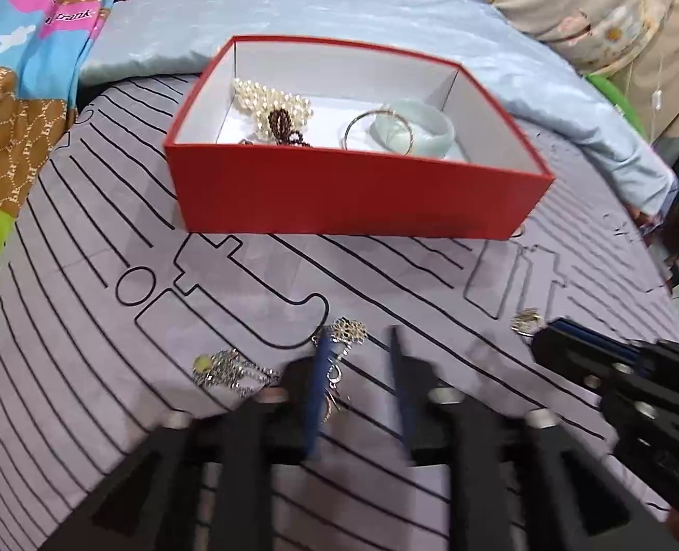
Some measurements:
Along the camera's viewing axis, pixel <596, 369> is 0.094 m out.
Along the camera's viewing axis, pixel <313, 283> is 0.177 m out.
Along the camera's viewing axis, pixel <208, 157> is 0.134 m out.
